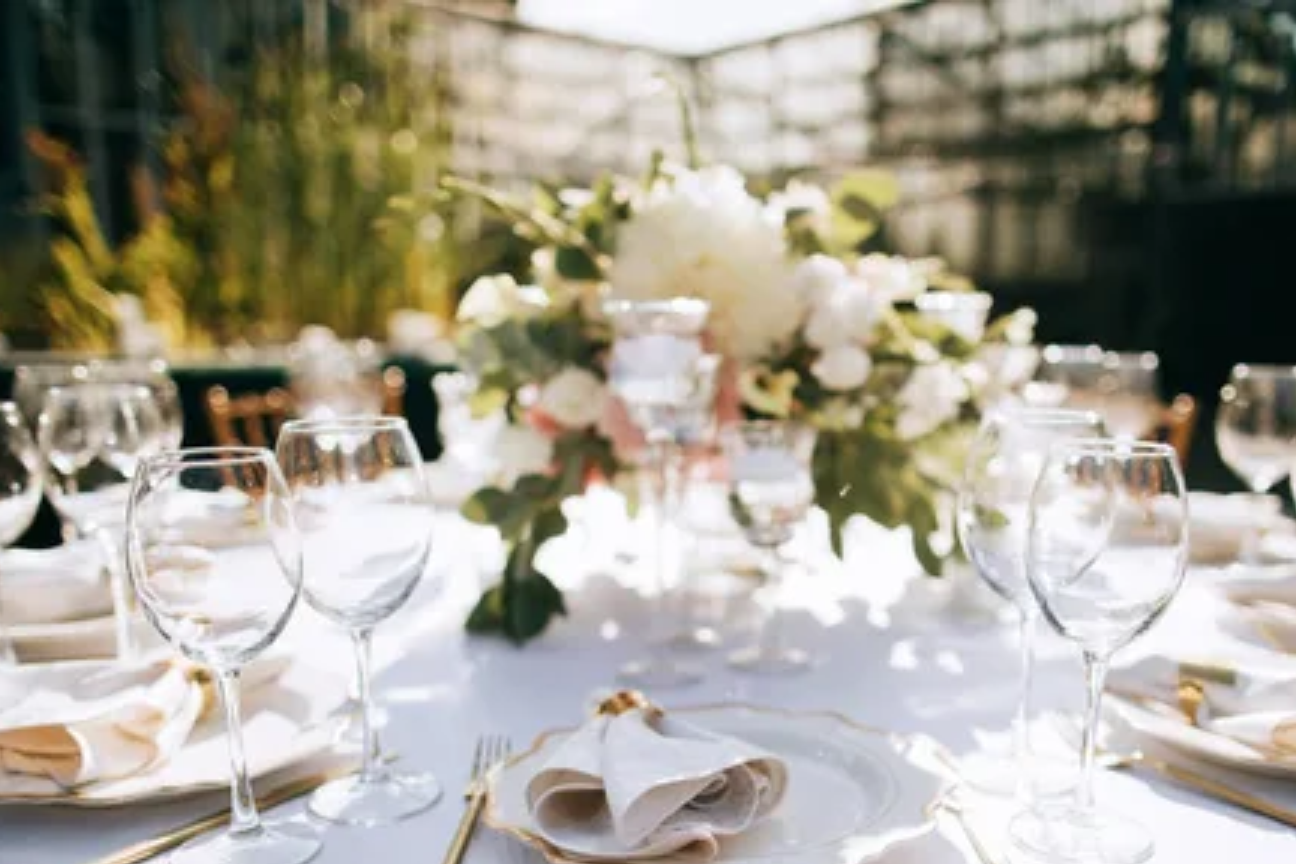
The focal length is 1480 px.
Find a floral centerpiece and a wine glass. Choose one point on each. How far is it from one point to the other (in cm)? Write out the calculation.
Floral centerpiece: at (760, 331), depth: about 121.5 cm
Wine glass: at (220, 622), depth: about 75.7 cm
Gap across the image: about 36.6 cm
Depth gap = 121.5 - 75.7 = 45.8 cm
Straight-line distance = sqrt(gap across the image^2 + depth gap^2) = sqrt(36.6^2 + 45.8^2) = 58.6 cm
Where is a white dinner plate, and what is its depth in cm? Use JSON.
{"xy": [799, 832], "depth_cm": 75.9}
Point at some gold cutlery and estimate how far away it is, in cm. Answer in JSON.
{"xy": [196, 829], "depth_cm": 78.2}
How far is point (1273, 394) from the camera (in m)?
1.347
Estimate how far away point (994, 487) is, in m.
0.858
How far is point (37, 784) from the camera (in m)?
0.792
